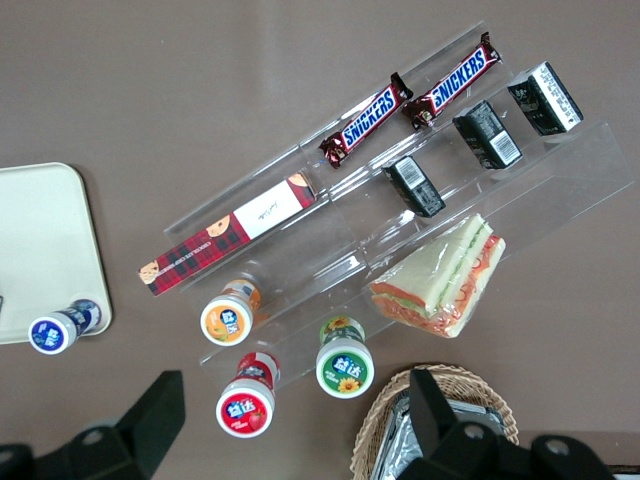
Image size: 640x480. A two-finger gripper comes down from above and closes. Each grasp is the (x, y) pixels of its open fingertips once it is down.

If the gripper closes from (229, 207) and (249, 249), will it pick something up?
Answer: Yes

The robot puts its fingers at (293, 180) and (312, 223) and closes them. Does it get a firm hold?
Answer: No

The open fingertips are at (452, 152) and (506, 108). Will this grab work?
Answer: Yes

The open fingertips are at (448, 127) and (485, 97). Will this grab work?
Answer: Yes

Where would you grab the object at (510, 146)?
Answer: [[479, 97], [490, 175]]

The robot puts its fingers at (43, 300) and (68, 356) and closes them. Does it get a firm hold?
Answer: Yes

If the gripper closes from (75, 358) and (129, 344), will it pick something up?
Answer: No

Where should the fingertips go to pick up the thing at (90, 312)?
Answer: [[47, 305], [79, 348]]

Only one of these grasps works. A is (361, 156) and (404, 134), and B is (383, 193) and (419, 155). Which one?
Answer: B

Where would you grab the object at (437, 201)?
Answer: [[391, 199], [430, 171]]

